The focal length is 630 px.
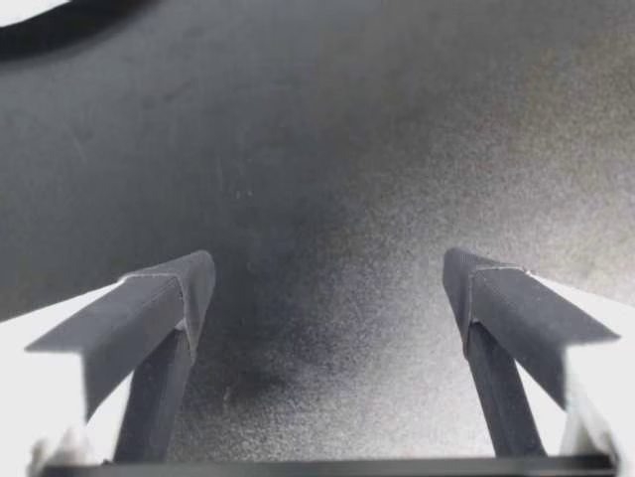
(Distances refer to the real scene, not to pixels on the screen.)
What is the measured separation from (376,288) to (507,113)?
0.337 feet

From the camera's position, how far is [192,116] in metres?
0.286

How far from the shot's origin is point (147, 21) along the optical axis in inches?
11.55

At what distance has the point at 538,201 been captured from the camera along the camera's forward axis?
0.947ft

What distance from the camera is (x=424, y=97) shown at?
29.6cm

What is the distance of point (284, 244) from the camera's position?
0.281 m

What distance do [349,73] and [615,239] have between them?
14.4cm

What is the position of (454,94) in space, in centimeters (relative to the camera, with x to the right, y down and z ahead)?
(5.5, -6.6, 29.6)

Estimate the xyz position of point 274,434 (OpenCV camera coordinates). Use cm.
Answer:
(-2.6, 8.4, 26.5)

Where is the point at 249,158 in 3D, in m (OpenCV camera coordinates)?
(-0.040, -0.035, 0.287)

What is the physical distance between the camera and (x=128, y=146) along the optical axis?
282 mm

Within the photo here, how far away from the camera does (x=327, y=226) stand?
0.930 feet

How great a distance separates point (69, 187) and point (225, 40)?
0.318 feet

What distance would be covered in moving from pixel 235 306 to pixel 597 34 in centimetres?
21.5

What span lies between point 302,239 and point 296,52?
88 mm

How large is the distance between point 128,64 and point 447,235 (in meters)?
0.165

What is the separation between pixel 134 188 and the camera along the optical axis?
28.0 centimetres

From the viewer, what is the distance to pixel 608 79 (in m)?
0.302
